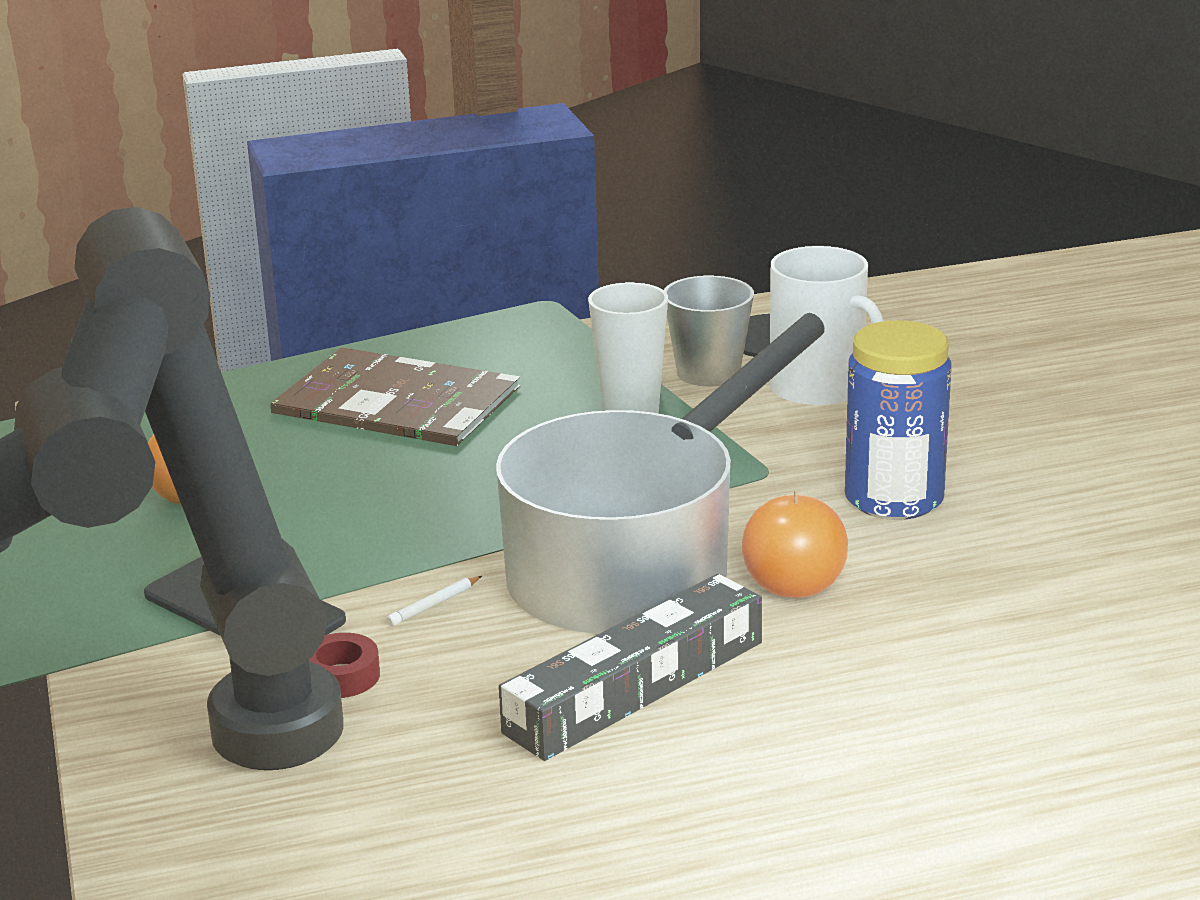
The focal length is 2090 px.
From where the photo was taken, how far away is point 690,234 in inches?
186.42

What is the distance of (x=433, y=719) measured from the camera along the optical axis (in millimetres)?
1402

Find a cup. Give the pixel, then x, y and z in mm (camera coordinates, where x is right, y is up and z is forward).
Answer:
[629,344], at (24, 87, 1727)

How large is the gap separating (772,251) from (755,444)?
292.9cm

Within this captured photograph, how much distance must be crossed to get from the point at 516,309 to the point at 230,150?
1.590m

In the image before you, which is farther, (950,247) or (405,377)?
(950,247)

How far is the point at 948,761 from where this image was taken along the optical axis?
4.410 feet

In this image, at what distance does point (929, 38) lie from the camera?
5.318 metres

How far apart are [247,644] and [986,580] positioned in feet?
1.826

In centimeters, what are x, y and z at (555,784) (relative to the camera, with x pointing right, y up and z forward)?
(-2.8, -21.3, 133.4)

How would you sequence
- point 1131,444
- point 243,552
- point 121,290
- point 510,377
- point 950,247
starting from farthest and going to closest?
point 950,247 → point 510,377 → point 1131,444 → point 243,552 → point 121,290

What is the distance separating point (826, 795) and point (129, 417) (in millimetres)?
495

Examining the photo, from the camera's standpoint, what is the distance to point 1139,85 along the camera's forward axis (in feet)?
16.207

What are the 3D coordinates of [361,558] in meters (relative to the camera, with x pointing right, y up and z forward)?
(-0.182, -0.083, 1.592)

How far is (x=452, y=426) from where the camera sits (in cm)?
176.6

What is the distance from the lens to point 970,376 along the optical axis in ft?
6.071

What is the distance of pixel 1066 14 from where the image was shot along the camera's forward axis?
5.011 metres

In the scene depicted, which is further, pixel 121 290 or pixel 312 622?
pixel 312 622
